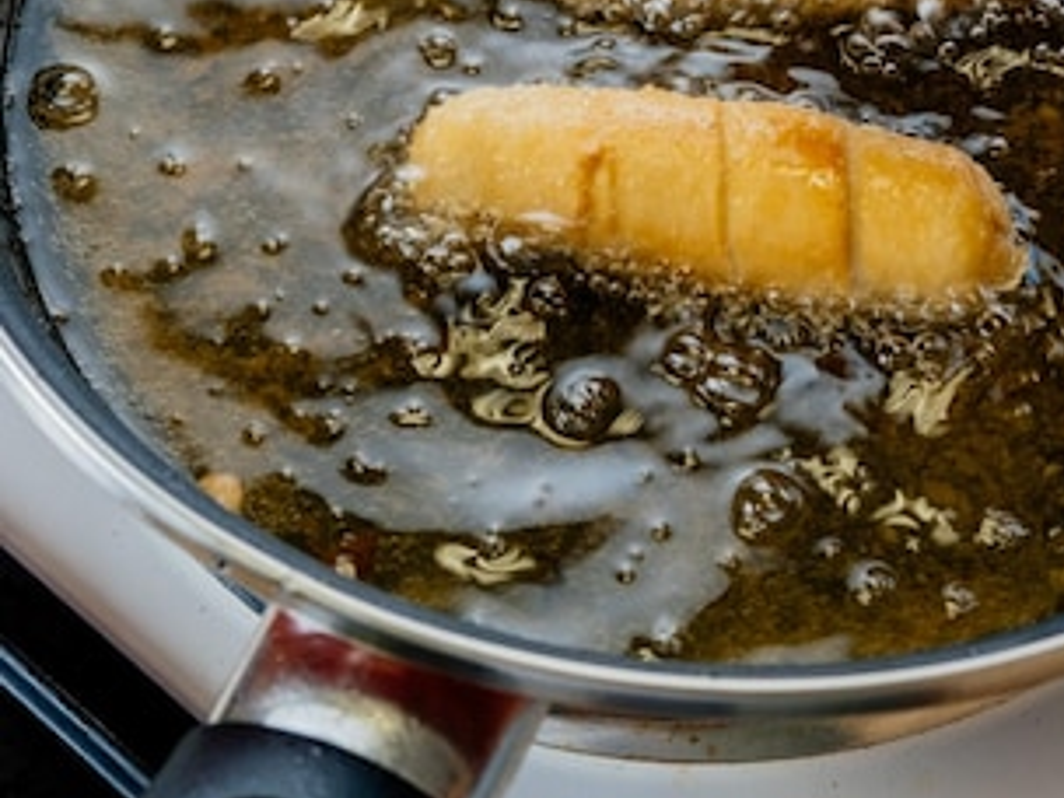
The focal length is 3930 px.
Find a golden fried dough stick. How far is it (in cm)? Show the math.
Position in the image: (715, 190)
Endpoints: (407, 148), (1016, 239)
Size in pixels = √((1016 − 407)² + (239 − 148)²) = 616 px
True size ≈ 10.5 cm
Distance from the camera = focal length × true size / size in pixels = 3930 × 10.5 / 616 = 67.0 cm
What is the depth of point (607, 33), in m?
0.70
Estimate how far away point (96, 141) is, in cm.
69.0
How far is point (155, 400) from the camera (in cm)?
66.5
